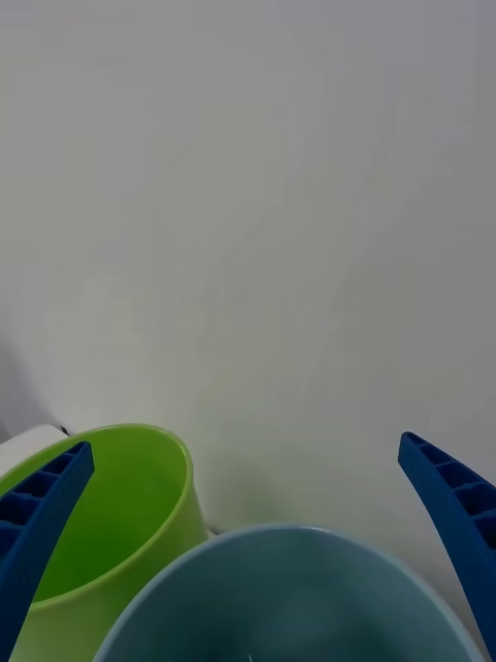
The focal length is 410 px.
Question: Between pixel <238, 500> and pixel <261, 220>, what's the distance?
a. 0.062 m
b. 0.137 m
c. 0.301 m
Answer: c

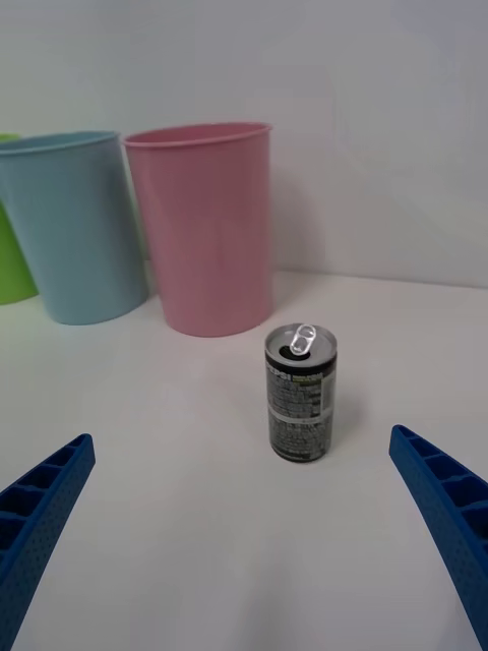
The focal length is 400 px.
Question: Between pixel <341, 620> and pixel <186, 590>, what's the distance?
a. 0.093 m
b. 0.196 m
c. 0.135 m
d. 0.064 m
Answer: a

